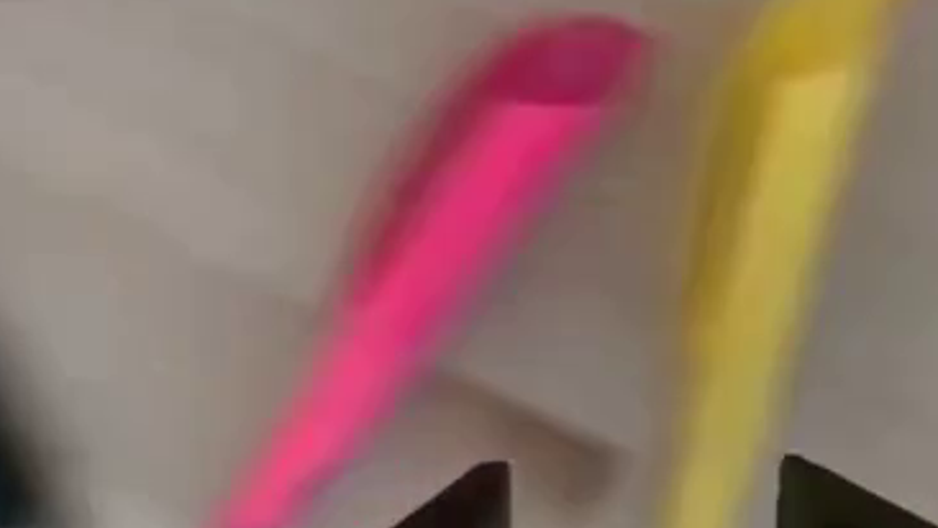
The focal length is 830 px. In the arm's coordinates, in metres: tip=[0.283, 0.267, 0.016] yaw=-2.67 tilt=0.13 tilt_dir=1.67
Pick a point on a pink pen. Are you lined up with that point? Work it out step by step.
Pink pen: at (411, 293)
Spot straight below the gripper: (639, 425)
Offset right in the picture ≈ -0.031 m
Offset up in the picture ≈ 0.023 m
Picture right, in the arm's axes = (cos(yaw), sin(yaw)) = (cos(-2.67), sin(-2.67)) = (-0.891, -0.454)
Picture up, in the arm's axes = (-sin(yaw), cos(yaw)) = (0.454, -0.891)
Move = offset right × picture right + offset up × picture up = -0.031 × (-0.891, -0.454) + 0.023 × (0.454, -0.891) = (0.038, -0.006) m
Target = tip + move = (0.283, 0.267) + (0.038, -0.006) = (0.321, 0.261) m
Length of the move = √(0.038² + (-0.006)²) = 0.038 m
Lined up (within 0.02 m)? 0.038 ≥ 0.02, so no
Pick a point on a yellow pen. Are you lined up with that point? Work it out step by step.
Yellow pen: at (749, 293)
Spot straight below the gripper: (639, 425)
Offset right in the picture ≈ 0.013 m
Offset up in the picture ≈ 0.023 m
Picture right, in the arm's axes = (cos(yaw), sin(yaw)) = (cos(-2.67), sin(-2.67)) = (-0.891, -0.454)
Picture up, in the arm's axes = (-sin(yaw), cos(yaw)) = (0.454, -0.891)
Move = offset right × picture right + offset up × picture up = 0.013 × (-0.891, -0.454) + 0.023 × (0.454, -0.891) = (-0.001, -0.026) m
Target = tip + move = (0.283, 0.267) + (-0.001, -0.026) = (0.282, 0.241) m
Length of the move = √((-0.001)² + (-0.026)²) = 0.026 m
Lined up (within 0.02 m)? 0.026 ≥ 0.02, so no
